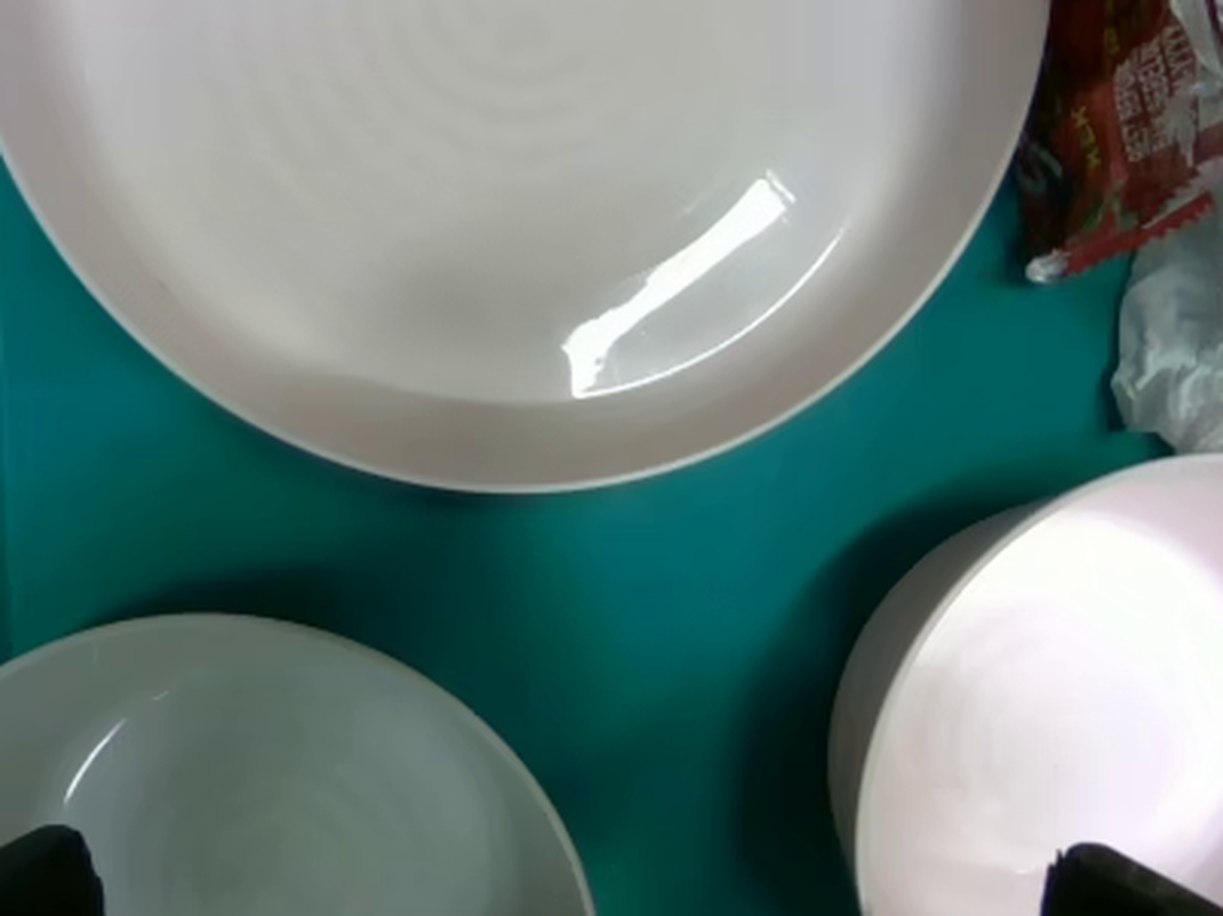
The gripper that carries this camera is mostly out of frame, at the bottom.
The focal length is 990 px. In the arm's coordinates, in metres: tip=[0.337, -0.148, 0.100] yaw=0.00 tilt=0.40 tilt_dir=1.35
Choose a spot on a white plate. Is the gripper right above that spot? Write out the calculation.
White plate: pixel (515, 229)
Going straight down, the gripper lands at: (523, 673)
Offset right in the image ≈ -0.002 m
Offset up in the image ≈ 0.086 m
Image right, in the arm's axes = (cos(yaw), sin(yaw)) = (cos(0.00), sin(0.00)) = (1.000, 0.000)
Image up, in the arm's axes = (-sin(yaw), cos(yaw)) = (0.000, 1.000)
Move = offset right · image right + offset up · image up = -0.002 · (1.000, 0.000) + 0.086 · (0.000, 1.000) = (-0.002, 0.086) m
New position = tip + move = (0.337, -0.148) + (-0.002, 0.086) = (0.335, -0.062) m
Distance to move = √((-0.002)² + 0.086²) = 0.086 m
Lined up (within 0.02 m)? 0.086 ≥ 0.02, so no
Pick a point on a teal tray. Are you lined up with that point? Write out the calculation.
Teal tray: pixel (637, 613)
Going straight down, the gripper lands at: (523, 673)
Offset right in the image ≈ 0.023 m
Offset up in the image ≈ 0.012 m
Image right, in the arm's axes = (cos(yaw), sin(yaw)) = (cos(0.00), sin(0.00)) = (1.000, 0.000)
Image up, in the arm's axes = (-sin(yaw), cos(yaw)) = (0.000, 1.000)
Move = offset right · image right + offset up · image up = 0.023 · (1.000, 0.000) + 0.012 · (0.000, 1.000) = (0.023, 0.012) m
New position = tip + move = (0.337, -0.148) + (0.023, 0.012) = (0.360, -0.136) m
Distance to move = √(0.023² + 0.012²) = 0.026 m
Lined up (within 0.02 m)? 0.026 ≥ 0.02, so no
